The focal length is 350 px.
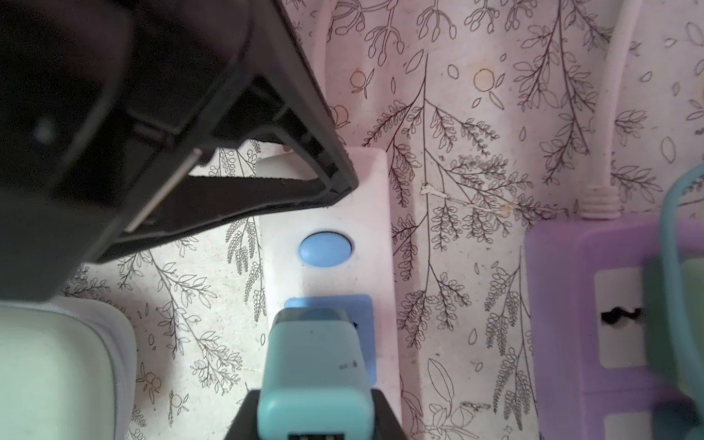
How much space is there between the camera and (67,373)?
0.120m

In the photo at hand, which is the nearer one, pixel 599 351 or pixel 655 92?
pixel 599 351

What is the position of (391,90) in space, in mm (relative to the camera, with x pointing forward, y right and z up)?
(157, 17, 54)

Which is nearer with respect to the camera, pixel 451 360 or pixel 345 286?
pixel 345 286

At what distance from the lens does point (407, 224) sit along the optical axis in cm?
16.1

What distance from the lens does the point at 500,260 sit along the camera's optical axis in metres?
0.164

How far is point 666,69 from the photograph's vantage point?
16.1 centimetres

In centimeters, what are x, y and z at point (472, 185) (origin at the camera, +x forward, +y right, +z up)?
(16.1, 5.2, 1.4)

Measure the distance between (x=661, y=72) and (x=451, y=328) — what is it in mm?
135

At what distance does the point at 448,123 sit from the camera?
0.159 meters

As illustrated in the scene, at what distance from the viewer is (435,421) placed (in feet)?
0.551

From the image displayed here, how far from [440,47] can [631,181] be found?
9.9cm

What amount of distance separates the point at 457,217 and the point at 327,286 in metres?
0.068

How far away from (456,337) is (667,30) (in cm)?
15.1

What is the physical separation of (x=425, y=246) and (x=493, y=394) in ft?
0.233

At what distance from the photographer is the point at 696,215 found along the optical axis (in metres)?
0.165

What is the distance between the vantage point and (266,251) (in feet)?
0.426

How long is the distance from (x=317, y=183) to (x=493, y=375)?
0.120 meters

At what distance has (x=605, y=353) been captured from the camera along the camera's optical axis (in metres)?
0.136

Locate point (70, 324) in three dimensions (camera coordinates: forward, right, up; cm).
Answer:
(12.5, -11.0, -3.8)
